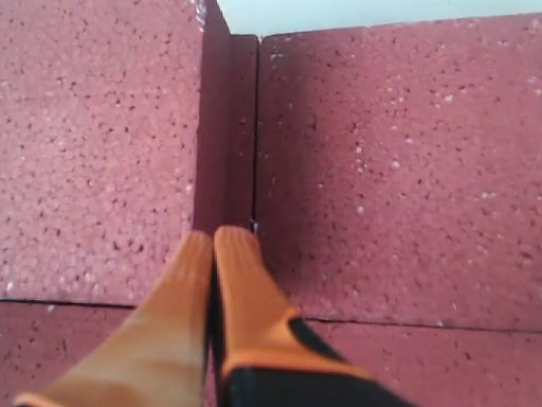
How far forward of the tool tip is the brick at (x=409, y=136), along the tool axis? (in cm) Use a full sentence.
The forward distance from the fingertips along the gripper's axis to the brick at (x=409, y=136) is 8.8 centimetres.
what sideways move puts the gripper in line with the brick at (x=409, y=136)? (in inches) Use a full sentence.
The sideways correction needed to align the end effector with the brick at (x=409, y=136) is 3.0 inches to the right.
